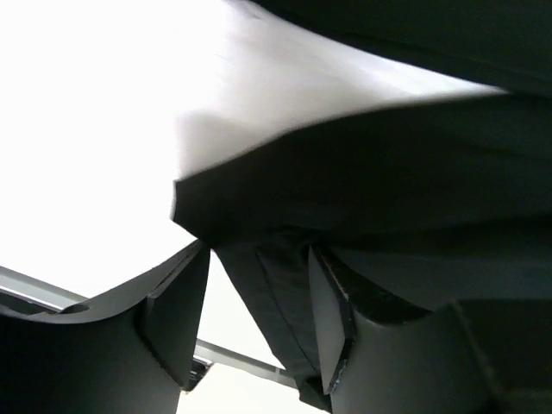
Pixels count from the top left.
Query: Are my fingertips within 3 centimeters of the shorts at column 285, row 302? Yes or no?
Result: No
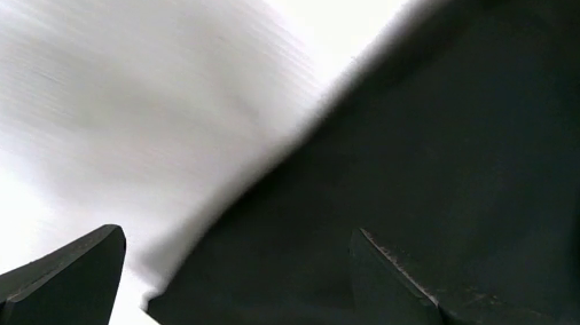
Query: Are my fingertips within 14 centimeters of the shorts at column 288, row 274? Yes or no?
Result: Yes
